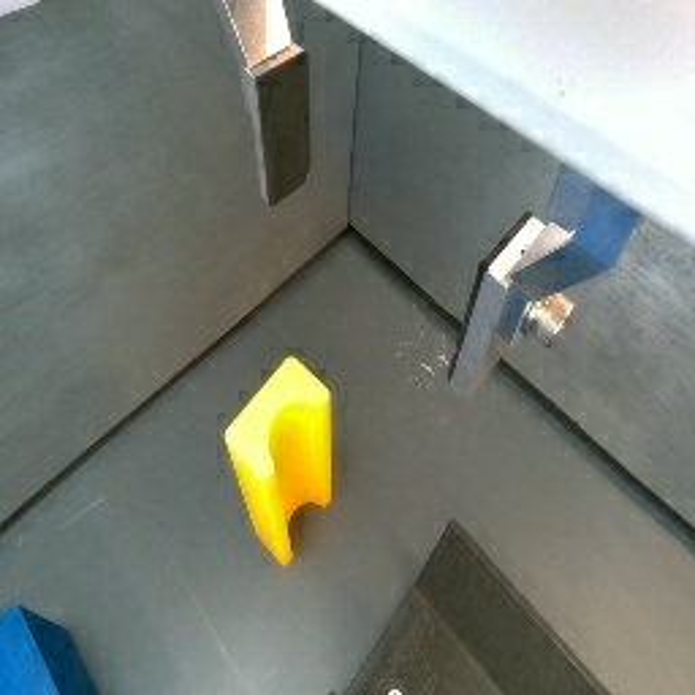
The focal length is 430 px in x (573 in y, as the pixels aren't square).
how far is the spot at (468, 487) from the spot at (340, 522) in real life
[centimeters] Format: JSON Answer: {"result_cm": 9.2}
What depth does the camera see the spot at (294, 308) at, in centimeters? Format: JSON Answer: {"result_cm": 37.4}
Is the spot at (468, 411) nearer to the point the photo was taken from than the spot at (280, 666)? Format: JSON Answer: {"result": false}
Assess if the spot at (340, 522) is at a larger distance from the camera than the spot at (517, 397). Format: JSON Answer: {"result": false}
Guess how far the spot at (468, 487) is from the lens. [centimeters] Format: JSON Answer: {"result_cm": 29.9}
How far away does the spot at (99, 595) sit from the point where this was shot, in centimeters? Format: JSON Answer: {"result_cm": 26.5}
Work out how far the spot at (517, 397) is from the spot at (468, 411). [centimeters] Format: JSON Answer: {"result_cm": 4.1}
